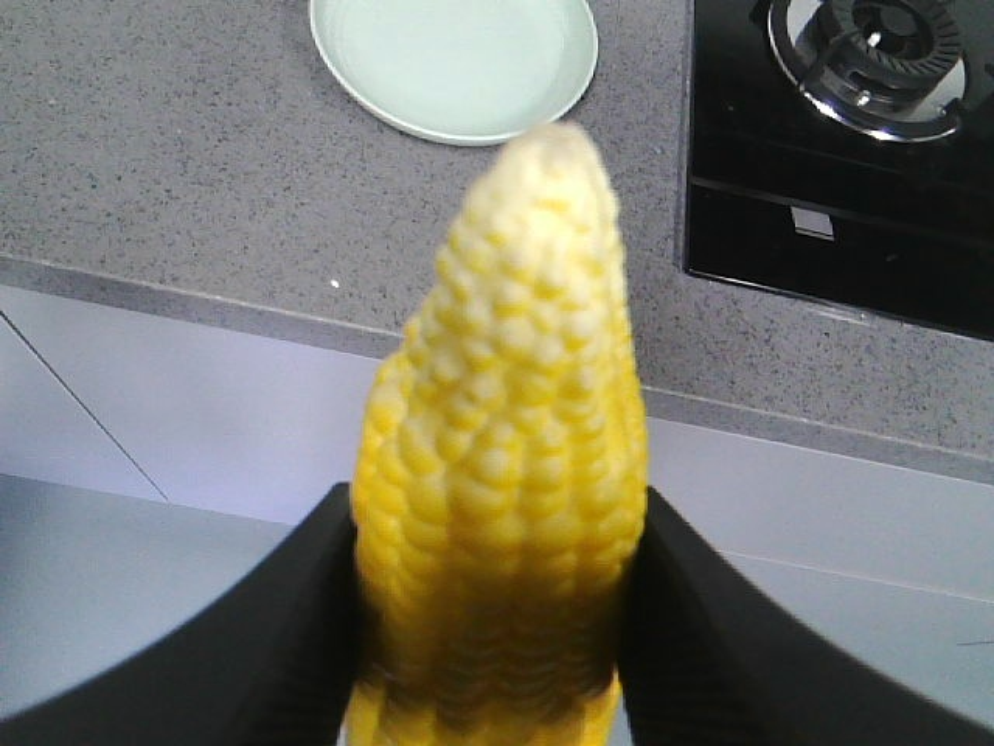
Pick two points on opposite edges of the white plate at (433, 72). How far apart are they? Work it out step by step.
True span ≈ 17.6 cm
Opposite edges: (333, 72), (592, 72)
Span in the image = 592 - 333 = 259 px
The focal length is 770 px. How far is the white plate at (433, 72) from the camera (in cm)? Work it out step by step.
Distance = focal length * true span / span in the image = 770 * 17.6 / 259 = 52.3 cm
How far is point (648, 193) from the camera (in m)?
0.528
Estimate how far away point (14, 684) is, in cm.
106.2
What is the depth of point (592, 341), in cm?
8.8
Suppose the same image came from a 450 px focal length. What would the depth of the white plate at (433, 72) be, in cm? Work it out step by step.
Distance = focal length * true span / span in the image = 450 * 17.6 / 259 = 30.6 cm
